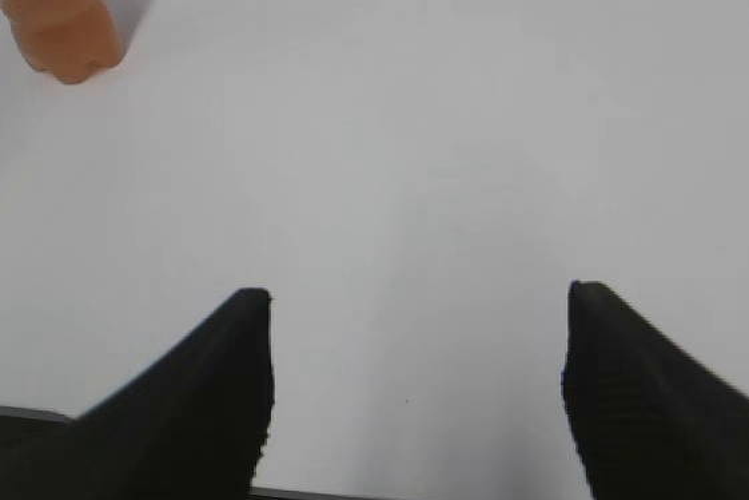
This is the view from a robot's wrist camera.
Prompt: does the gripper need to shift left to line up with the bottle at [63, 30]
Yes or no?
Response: yes

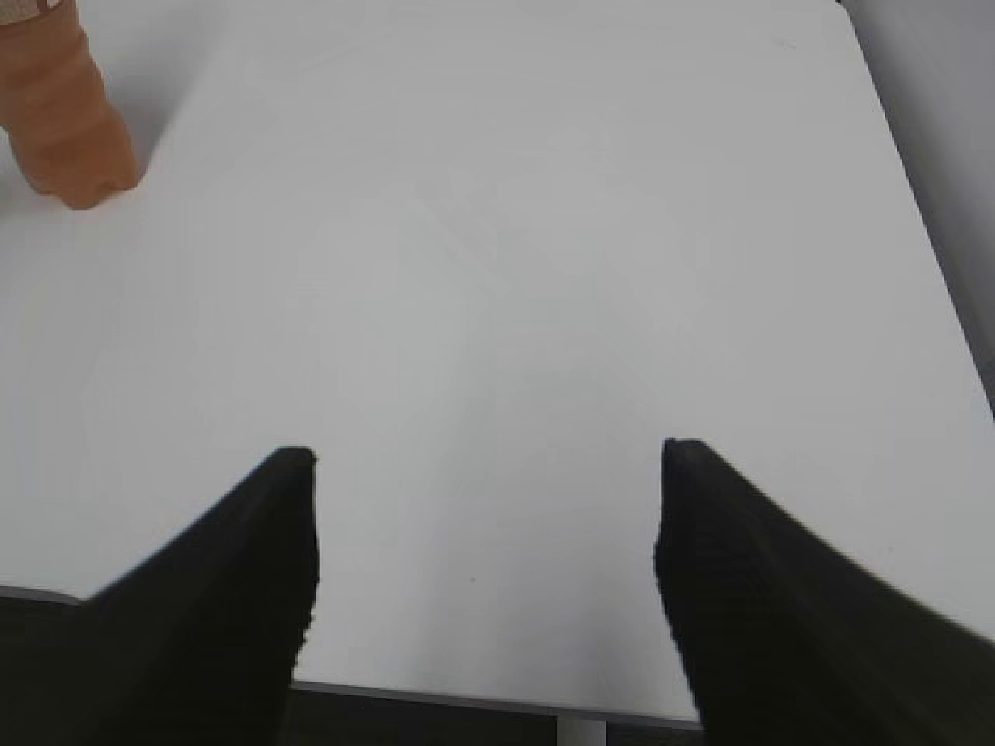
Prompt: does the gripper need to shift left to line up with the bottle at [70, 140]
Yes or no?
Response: yes

